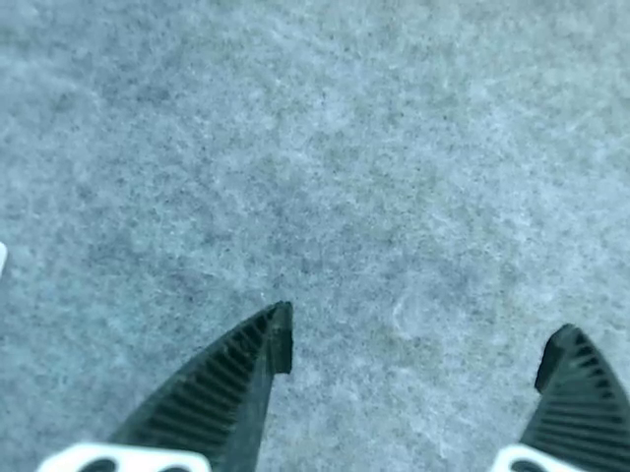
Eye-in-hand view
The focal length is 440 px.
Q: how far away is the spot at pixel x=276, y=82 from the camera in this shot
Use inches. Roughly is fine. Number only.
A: 6
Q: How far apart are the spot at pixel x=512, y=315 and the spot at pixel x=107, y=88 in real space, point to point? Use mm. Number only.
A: 149
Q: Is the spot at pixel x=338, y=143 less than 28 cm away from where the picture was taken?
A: Yes.
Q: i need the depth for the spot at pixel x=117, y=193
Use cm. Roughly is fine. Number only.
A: 14
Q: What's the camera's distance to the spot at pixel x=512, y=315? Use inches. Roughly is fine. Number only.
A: 6
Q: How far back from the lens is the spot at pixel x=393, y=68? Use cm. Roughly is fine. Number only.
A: 15
